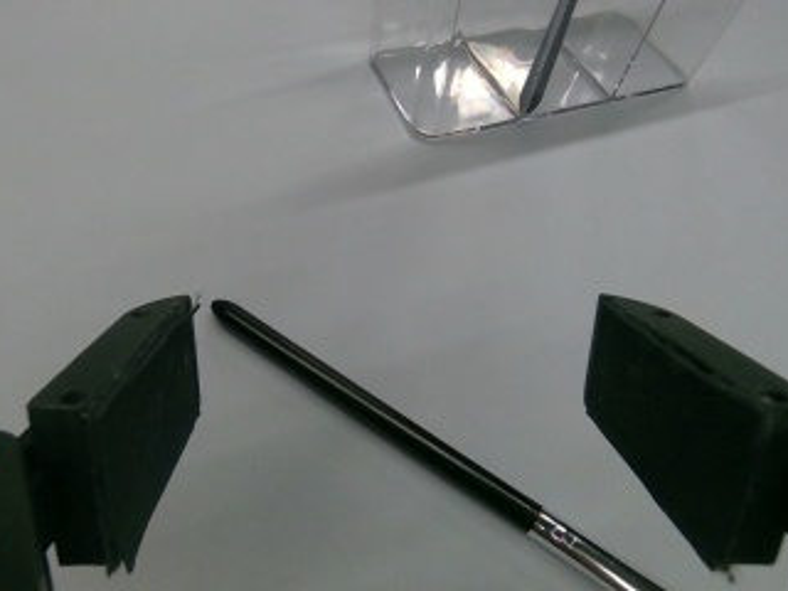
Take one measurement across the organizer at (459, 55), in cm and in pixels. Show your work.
Physical span ≈ 13.0 cm
Opposite edges: (375, 68), (695, 68)
Span in the image = 695 - 375 = 320 px
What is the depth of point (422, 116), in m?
0.198
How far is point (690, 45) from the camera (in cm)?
20.4
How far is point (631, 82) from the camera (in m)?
0.211
